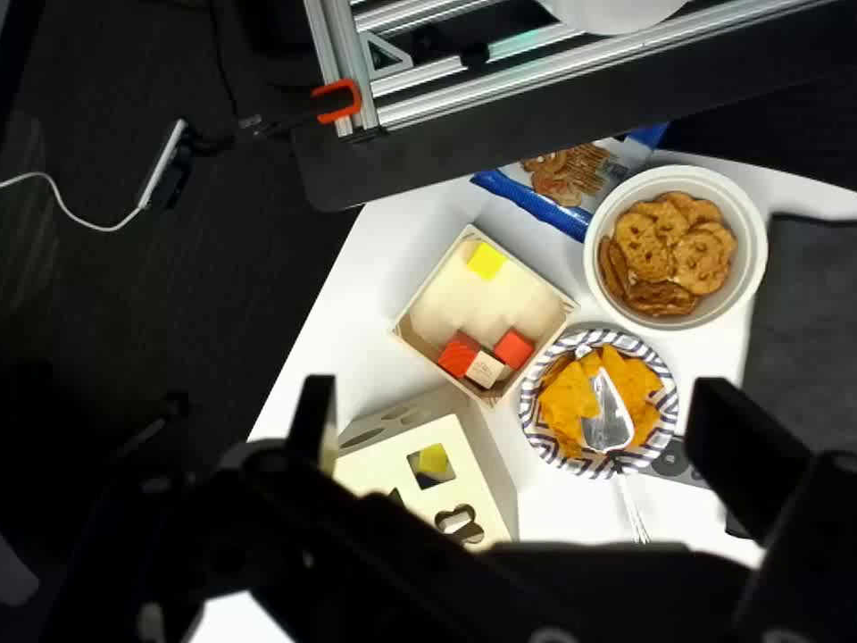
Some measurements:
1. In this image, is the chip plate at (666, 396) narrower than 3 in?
nope
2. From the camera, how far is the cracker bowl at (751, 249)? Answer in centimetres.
58.9 cm
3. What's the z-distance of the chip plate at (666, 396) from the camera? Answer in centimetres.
63.7 cm
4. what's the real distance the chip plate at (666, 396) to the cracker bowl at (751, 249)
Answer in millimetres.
156 mm
